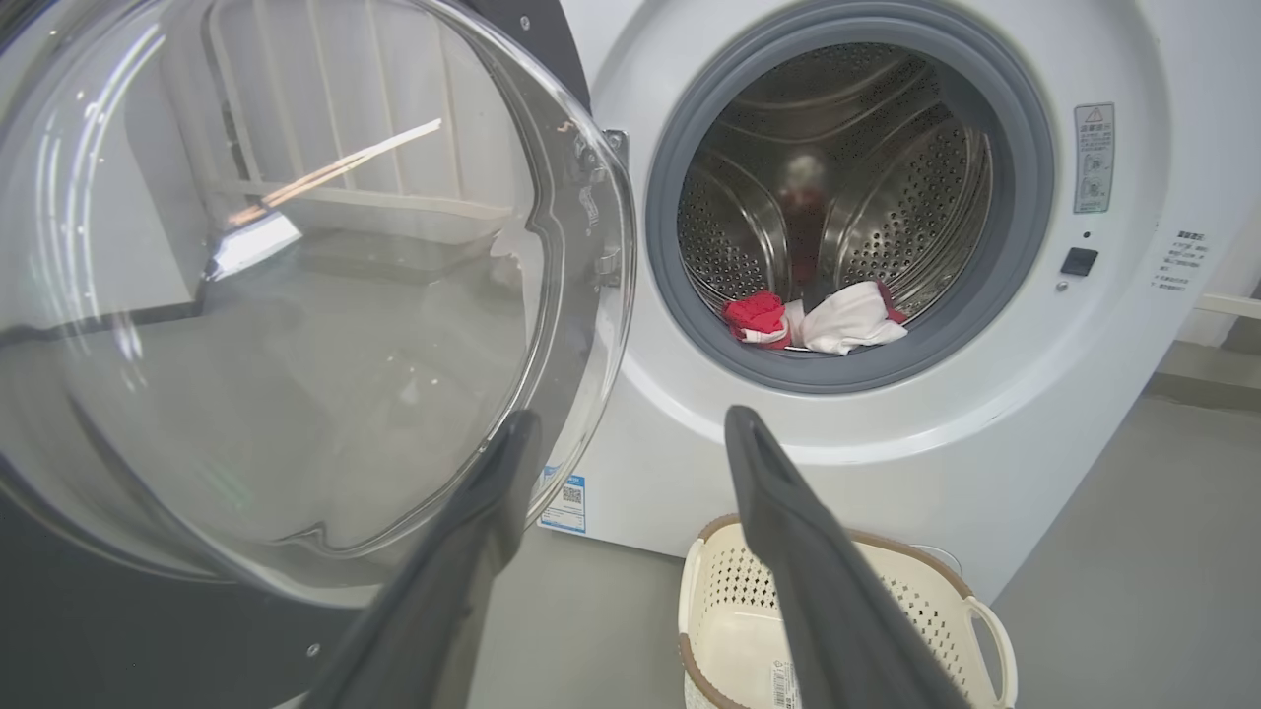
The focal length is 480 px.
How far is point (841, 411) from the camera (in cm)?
50.8
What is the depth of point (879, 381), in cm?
47.9
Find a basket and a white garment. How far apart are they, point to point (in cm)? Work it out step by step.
Basket: pixel (733, 641), depth ≈ 56.7 cm
White garment: pixel (847, 323), depth ≈ 52.6 cm
Gap in the image plane ≈ 39.5 cm
Depth gap = 56.7 − 52.6 = 4.1 cm
Distance = √(gap in the image plane² + depth gap²) = √(39.5² + 4.1²) = 39.7 cm
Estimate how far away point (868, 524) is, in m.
0.547
